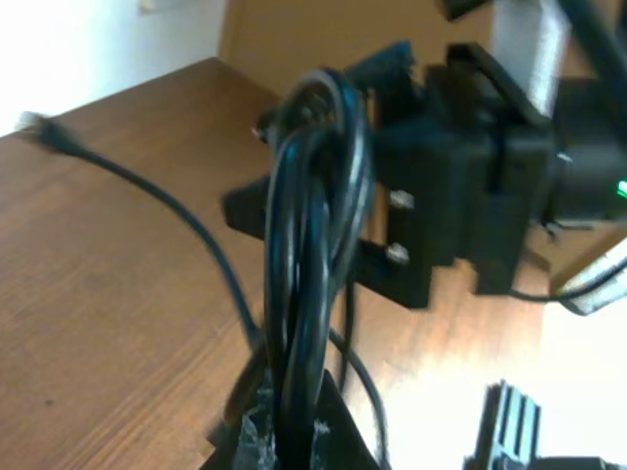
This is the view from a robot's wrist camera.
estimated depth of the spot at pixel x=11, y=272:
46.8 cm.
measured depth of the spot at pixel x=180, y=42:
81.2 cm.
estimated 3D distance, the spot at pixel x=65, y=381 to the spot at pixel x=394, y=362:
37.3 cm.
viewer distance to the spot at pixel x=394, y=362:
56.2 cm.
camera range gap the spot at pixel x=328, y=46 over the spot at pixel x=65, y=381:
41.1 cm.
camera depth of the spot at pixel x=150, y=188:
60.6 cm.
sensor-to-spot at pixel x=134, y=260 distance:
53.3 cm.
